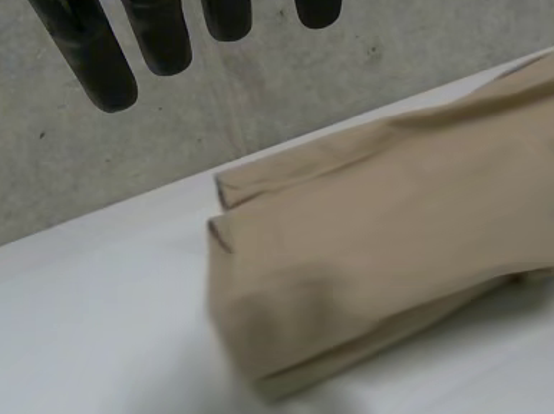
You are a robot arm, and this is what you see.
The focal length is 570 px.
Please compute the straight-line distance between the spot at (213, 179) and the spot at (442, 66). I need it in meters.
0.377
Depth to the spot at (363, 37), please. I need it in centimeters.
74.9
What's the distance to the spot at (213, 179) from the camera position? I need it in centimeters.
67.2
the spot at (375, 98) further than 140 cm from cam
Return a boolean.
False
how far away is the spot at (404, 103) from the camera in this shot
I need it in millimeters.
764
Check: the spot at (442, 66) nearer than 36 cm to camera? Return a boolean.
False
